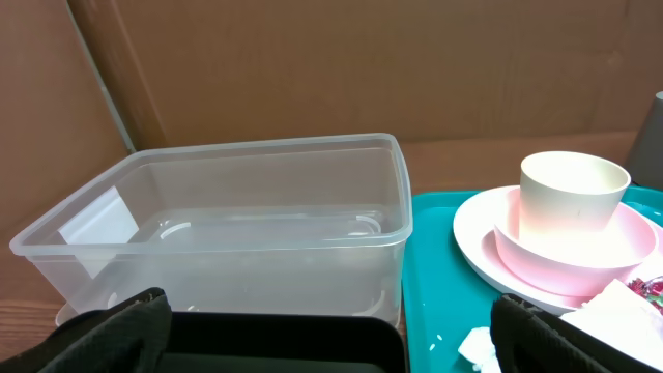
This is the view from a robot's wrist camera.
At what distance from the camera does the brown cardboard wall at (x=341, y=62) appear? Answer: approx. 55.5 centimetres
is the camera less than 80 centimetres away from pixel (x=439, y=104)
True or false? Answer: true
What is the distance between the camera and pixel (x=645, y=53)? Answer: approx. 49.3 centimetres
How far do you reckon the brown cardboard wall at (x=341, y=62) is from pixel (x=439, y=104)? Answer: approx. 18.0 centimetres
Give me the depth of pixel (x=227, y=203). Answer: approx. 44.3 centimetres
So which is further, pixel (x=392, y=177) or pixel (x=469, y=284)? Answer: pixel (x=392, y=177)
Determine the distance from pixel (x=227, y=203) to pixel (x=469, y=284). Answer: approx. 30.5 centimetres
